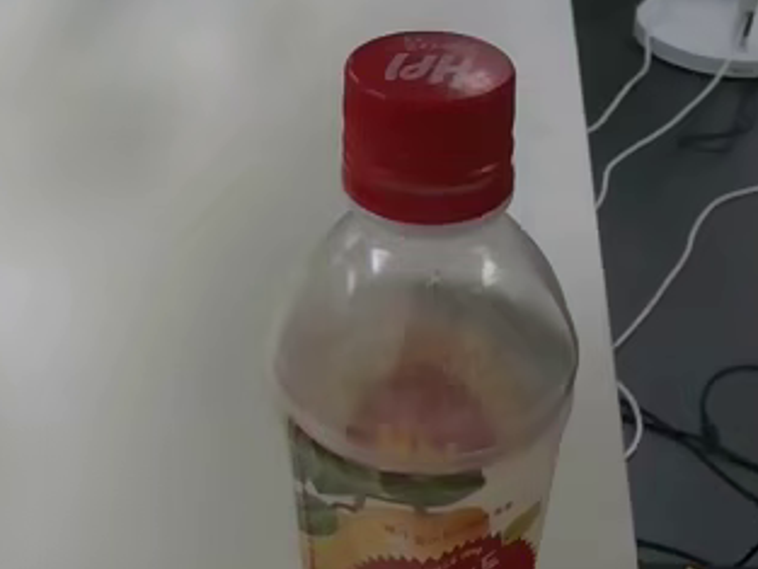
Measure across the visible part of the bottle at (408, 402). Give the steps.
Real span ≈ 6.1 cm
Opposite edges: (277, 378), (563, 431)
Span in pixels = √((563 - 277)² + (431 - 378)²) = 291 px
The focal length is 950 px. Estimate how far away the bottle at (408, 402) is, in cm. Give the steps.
Depth = focal length · real span / span in pixels = 950 · 6.1 / 291 = 19.9 cm
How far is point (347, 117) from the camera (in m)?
0.165
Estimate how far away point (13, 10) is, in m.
0.695
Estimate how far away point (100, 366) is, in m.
0.422
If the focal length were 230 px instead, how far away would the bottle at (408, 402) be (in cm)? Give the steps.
Depth = focal length · real span / span in pixels = 230 · 6.1 / 291 = 4.8 cm
